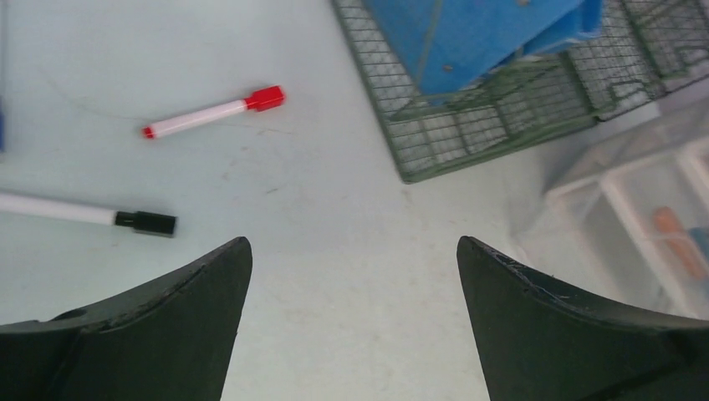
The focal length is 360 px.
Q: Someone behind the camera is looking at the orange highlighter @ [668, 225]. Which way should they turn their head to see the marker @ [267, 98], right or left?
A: left
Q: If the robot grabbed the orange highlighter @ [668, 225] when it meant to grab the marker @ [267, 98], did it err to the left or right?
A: right
